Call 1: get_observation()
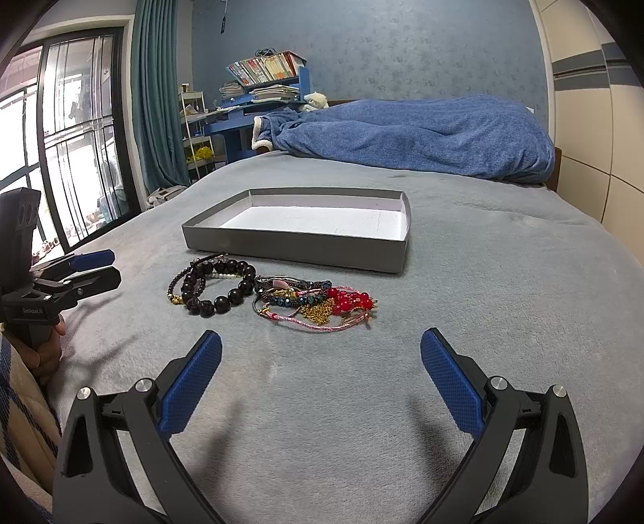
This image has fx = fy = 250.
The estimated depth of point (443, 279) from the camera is 9.1 in.
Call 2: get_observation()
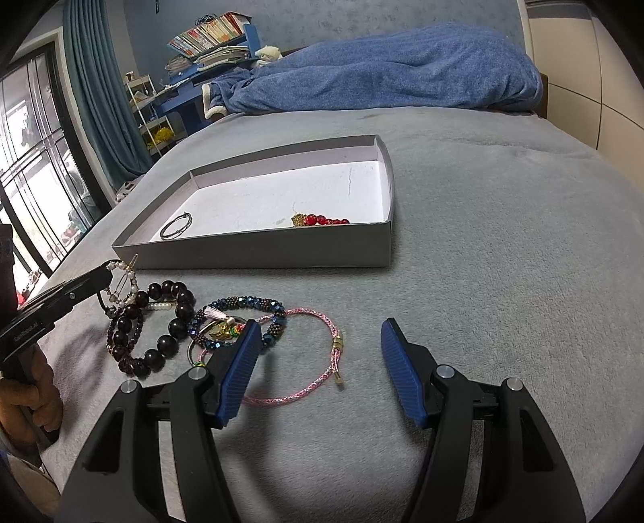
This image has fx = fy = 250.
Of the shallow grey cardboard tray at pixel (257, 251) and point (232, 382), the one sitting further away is the shallow grey cardboard tray at pixel (257, 251).
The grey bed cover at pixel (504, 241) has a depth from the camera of 6.2 in.
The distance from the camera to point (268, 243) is 6.6 in.
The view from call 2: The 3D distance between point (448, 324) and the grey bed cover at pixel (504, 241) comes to 3.8 in.
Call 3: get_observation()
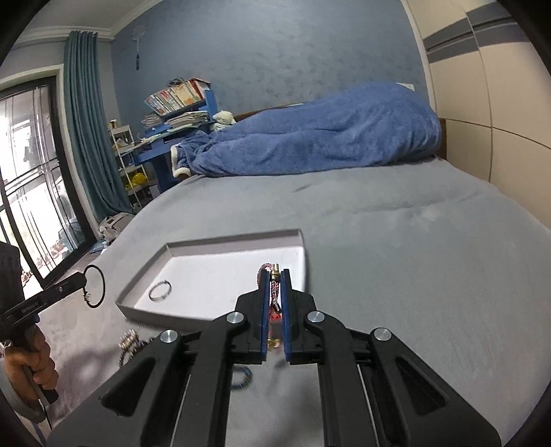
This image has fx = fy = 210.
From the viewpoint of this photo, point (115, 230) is 52.6 in away.
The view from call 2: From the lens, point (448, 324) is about 4.9 in away.
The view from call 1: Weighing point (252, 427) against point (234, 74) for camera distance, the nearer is point (252, 427).
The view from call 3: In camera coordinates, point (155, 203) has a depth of 30.9 in.
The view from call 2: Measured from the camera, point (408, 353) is 3.4 in away.
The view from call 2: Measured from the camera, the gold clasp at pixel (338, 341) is 5.1 in away.
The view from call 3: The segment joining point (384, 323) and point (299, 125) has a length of 41.3 in.
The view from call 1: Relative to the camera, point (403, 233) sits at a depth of 11.9 in.
